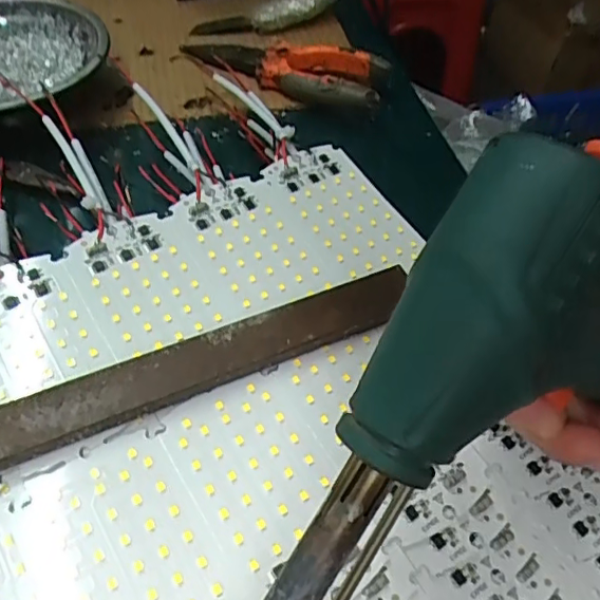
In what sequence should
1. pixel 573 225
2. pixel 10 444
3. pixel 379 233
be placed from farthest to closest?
pixel 379 233 > pixel 10 444 > pixel 573 225

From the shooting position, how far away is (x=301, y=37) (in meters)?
0.46

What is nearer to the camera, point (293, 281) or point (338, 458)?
point (338, 458)

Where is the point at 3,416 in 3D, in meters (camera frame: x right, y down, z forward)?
(-0.103, 0.041, 0.210)

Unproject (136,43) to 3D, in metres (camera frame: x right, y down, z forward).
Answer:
(-0.119, -0.187, 0.442)

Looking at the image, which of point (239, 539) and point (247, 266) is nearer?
point (239, 539)

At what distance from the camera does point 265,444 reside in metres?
0.23

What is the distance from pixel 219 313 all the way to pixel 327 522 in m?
0.12

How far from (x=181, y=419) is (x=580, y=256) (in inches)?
6.00

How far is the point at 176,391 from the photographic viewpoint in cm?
22.4

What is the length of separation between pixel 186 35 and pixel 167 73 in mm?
55

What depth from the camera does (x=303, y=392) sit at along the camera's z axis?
240mm

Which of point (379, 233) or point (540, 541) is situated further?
point (379, 233)

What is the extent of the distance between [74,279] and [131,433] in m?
0.07

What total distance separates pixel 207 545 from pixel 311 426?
57mm

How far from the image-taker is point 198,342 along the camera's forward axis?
0.771 ft

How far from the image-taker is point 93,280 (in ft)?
0.84

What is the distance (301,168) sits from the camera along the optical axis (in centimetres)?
30.5

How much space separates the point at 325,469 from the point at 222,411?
0.04 metres

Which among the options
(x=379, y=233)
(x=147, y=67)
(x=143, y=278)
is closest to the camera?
(x=143, y=278)

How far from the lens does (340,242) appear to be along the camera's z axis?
0.28 meters

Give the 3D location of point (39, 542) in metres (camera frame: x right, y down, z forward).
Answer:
(-0.086, 0.080, 0.200)

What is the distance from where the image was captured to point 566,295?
13.6 centimetres
